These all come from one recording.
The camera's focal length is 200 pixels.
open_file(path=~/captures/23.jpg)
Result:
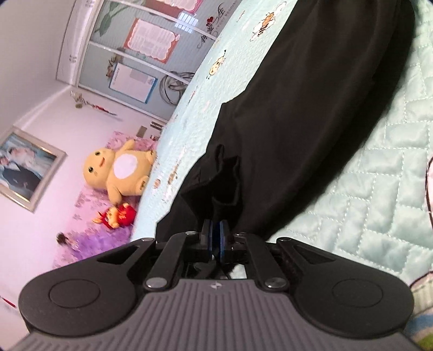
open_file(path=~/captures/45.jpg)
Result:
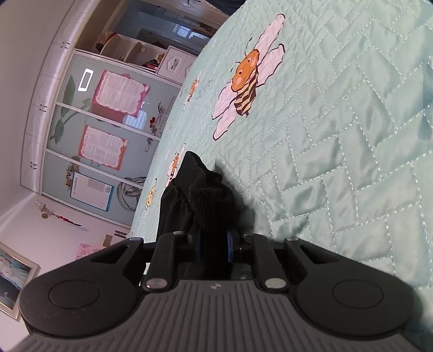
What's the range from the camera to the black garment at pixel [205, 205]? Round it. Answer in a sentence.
The depth is 5in.

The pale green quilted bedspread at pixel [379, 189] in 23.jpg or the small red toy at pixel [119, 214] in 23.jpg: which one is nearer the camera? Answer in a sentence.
The pale green quilted bedspread is in front.

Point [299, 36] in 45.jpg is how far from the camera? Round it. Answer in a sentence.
The depth is 5in.

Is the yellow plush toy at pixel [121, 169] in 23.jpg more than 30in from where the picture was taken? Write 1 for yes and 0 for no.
1

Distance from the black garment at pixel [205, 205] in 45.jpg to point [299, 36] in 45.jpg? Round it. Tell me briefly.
approx 6in

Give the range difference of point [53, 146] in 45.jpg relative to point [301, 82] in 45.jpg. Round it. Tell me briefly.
Around 76in, I think.

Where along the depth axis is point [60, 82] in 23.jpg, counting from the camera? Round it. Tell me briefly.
Depth: 85in.

